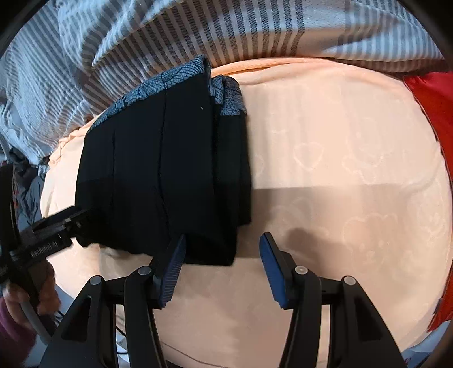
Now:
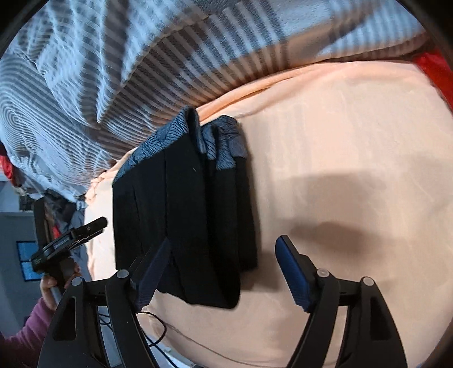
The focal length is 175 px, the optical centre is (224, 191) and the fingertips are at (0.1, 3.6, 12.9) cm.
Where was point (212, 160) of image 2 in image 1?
[218, 105]
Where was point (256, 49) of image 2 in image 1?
[277, 30]
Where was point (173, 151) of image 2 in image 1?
[178, 89]
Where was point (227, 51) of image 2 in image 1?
[251, 23]
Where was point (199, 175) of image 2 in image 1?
[207, 115]
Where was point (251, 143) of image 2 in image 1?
[250, 107]
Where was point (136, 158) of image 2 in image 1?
[127, 99]
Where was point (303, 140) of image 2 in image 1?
[300, 113]
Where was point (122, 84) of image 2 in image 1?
[141, 24]
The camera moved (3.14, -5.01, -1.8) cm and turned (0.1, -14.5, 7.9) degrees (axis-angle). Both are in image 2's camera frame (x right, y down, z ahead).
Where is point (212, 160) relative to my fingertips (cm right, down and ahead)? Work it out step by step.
Same point in image 1: (218, 105)
Lens distortion: too large to triangulate
Depth by eye ~ 16.2 cm
Right of the camera = (x - centre x) * depth / focal length = (212 - 224) * 16.2 / 175 = -1.1 cm
Down from the camera = (y - centre y) * depth / focal length = (160 - 191) * 16.2 / 175 = -2.9 cm
Offset = (right, down, depth) - fingertips = (-1.1, -2.9, 16.2) - (0.1, 3.6, 12.9) = (-1.2, -6.5, 3.3) cm
Between the fingers? no
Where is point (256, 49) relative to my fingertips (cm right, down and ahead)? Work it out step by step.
Same point in image 1: (277, 30)
Lens distortion: too large to triangulate
Depth by eye ~ 13.3 cm
Right of the camera ~ 3.3 cm
Down from the camera ~ -14.6 cm
Offset = (right, down, depth) - fingertips = (3.3, -14.6, 13.3) - (0.1, 3.6, 12.9) = (3.2, -18.2, 0.4) cm
Between the fingers? no
